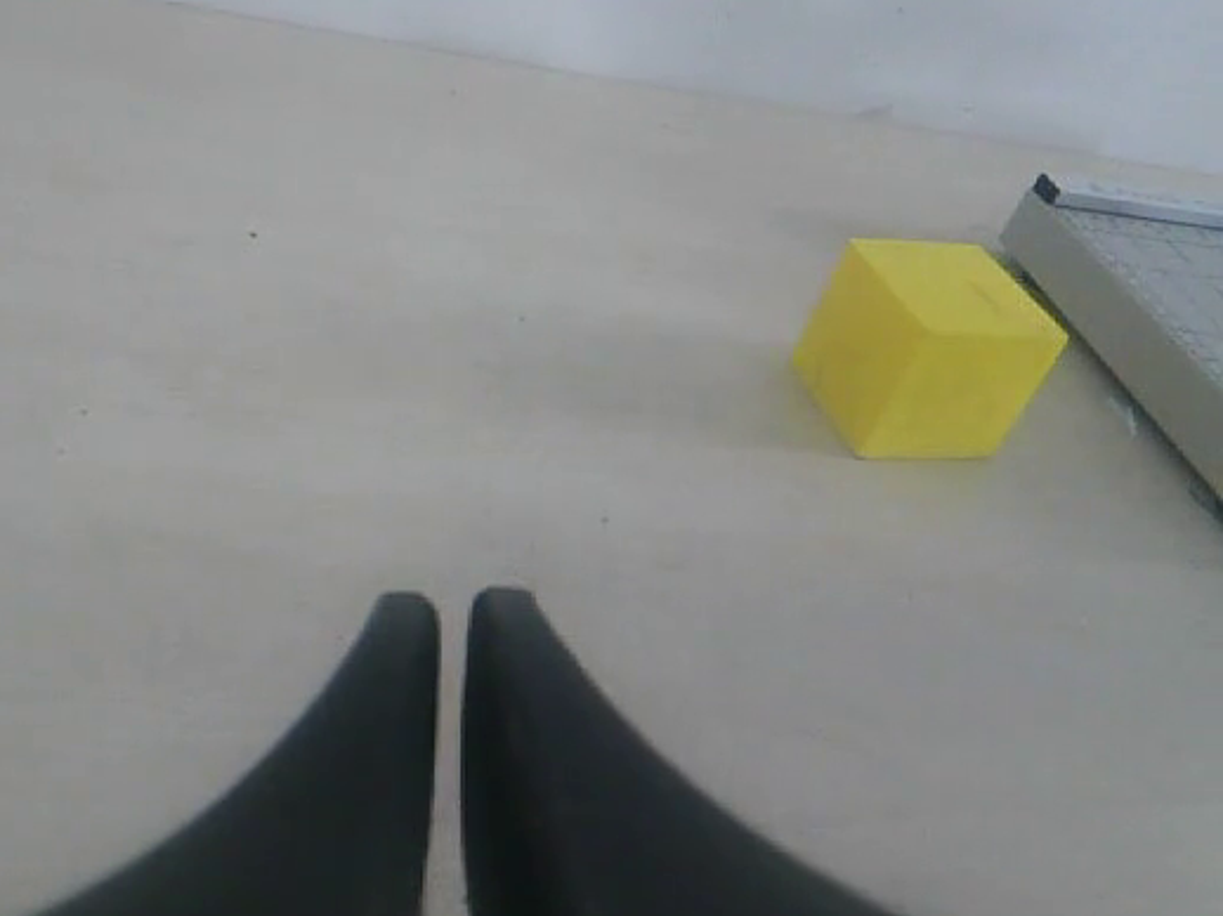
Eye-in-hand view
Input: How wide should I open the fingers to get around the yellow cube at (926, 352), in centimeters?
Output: 8.3 centimeters.
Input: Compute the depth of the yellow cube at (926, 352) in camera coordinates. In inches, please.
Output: 16.2 inches.
